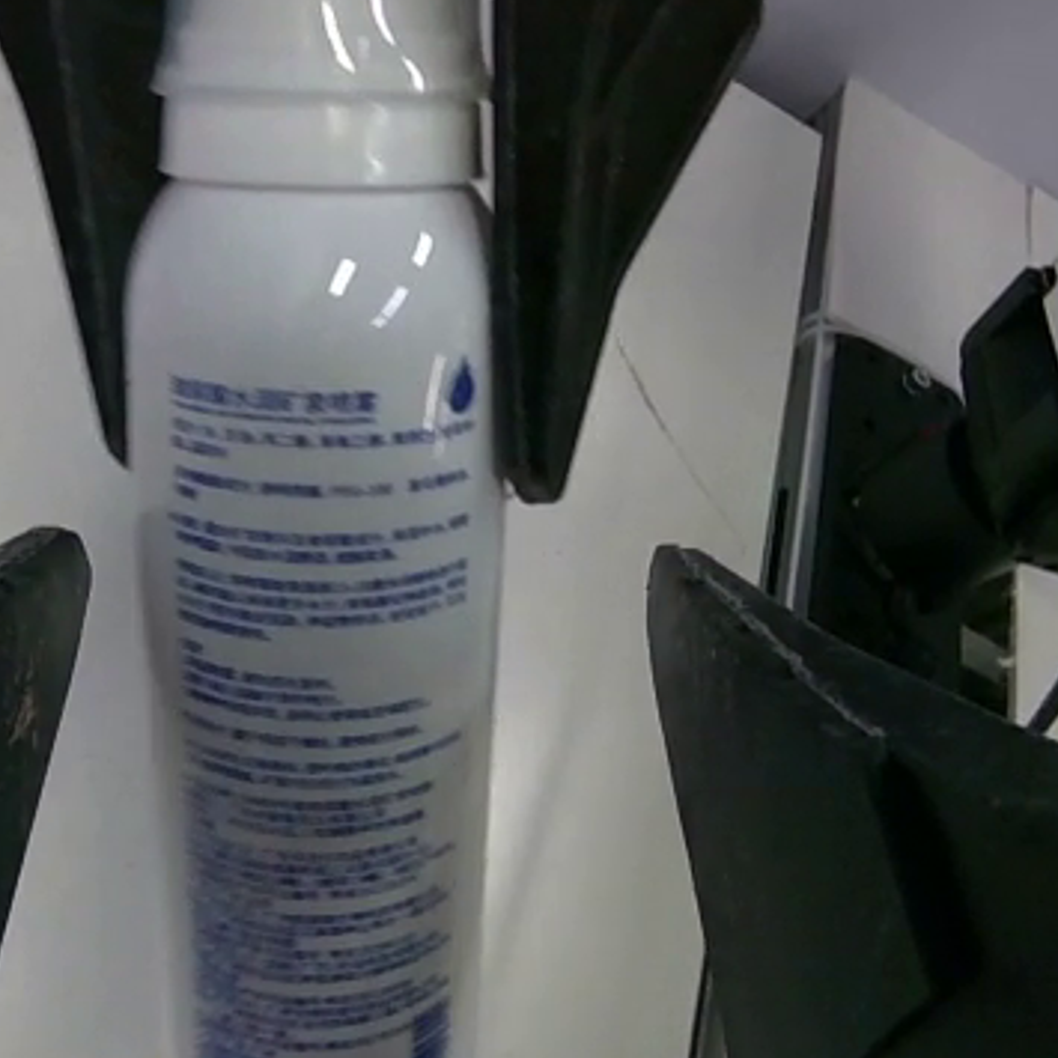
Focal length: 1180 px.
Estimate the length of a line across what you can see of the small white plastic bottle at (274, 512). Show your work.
Physical span ~ 3.9 cm
Edge pixels: (145, 517), (502, 504)
Span in pixels = sqrt((502 - 145)**2 + (517 - 504)**2) = 357 px
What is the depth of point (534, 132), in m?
0.114
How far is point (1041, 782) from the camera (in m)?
0.073
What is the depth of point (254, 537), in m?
0.121
